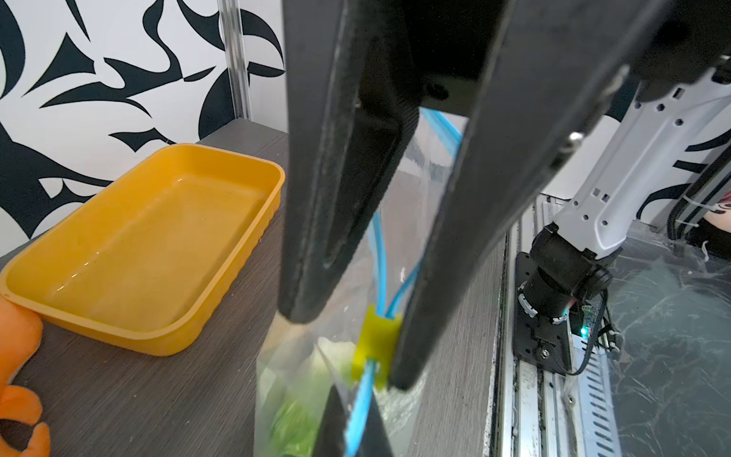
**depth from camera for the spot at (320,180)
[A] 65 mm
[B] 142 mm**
[A]

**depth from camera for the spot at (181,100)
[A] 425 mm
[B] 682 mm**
[B]

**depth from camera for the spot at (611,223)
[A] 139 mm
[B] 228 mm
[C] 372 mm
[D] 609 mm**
[C]

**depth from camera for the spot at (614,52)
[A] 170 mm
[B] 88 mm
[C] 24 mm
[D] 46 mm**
[D]

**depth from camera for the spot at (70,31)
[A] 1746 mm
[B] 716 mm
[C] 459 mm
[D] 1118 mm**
[C]

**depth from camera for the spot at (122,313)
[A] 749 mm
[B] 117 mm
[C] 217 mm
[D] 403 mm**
[D]

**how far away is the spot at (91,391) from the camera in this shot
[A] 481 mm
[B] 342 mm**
[B]

